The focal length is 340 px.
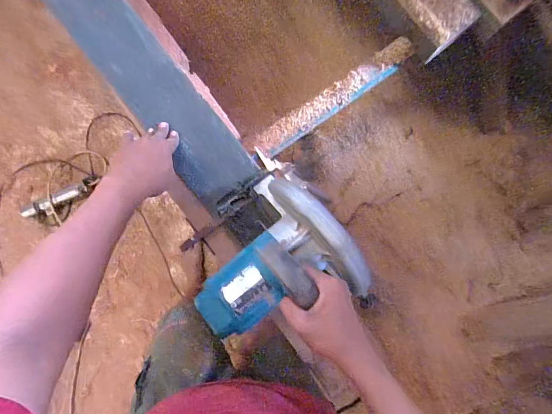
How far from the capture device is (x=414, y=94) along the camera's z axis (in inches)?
40.00

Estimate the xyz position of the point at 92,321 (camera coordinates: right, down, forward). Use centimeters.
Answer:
(-76.3, 47.8, 142.7)

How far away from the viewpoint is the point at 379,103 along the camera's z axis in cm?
104.7

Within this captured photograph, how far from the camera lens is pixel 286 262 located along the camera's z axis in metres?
0.418

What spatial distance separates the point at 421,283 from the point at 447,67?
1.990ft

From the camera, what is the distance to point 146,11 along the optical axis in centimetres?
81.2

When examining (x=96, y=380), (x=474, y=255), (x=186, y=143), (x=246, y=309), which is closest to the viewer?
(x=246, y=309)

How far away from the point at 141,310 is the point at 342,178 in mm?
1011

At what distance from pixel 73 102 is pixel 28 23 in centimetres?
35.2

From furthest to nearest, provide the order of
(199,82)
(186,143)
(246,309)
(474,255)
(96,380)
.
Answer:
1. (96,380)
2. (474,255)
3. (199,82)
4. (186,143)
5. (246,309)

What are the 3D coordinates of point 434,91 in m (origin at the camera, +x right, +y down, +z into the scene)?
(0.457, -0.335, 0.990)

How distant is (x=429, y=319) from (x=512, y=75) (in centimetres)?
68.2

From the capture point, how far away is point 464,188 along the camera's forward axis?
1017mm

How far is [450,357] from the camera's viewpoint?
953 mm

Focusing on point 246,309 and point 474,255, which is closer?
point 246,309

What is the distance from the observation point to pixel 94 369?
1.410m

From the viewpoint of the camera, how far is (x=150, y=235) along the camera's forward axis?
141.4 centimetres

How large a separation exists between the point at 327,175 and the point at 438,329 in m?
0.542

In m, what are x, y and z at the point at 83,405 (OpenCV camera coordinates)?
(-0.777, 0.798, 1.381)

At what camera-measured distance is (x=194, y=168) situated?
62.7 centimetres

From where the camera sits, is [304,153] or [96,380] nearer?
[304,153]

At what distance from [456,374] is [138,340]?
3.823 feet

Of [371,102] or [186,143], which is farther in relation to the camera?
[371,102]
